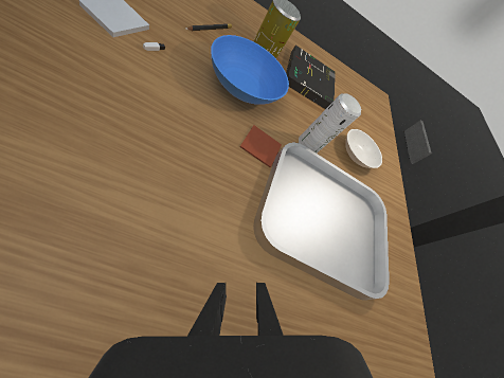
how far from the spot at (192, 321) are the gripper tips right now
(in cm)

roughly 16.8 centimetres

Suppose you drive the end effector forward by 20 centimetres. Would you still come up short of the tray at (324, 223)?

yep

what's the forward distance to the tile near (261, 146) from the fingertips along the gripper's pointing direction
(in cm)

roughly 33.6 centimetres

